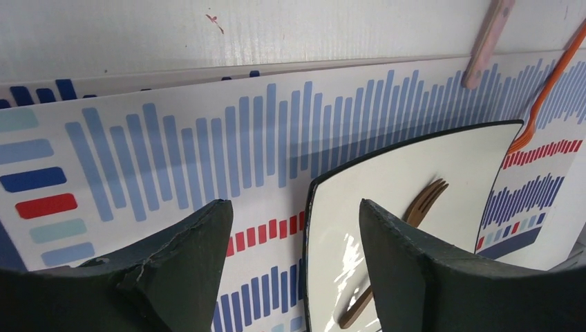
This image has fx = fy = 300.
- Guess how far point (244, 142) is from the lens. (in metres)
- about 0.174 metres
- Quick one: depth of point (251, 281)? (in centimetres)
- about 22.5 centimetres
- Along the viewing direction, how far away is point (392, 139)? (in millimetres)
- about 224 millimetres
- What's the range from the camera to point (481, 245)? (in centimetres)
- about 36.4 centimetres
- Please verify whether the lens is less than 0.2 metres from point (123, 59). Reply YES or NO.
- YES
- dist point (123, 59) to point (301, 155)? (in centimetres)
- about 10.9 centimetres
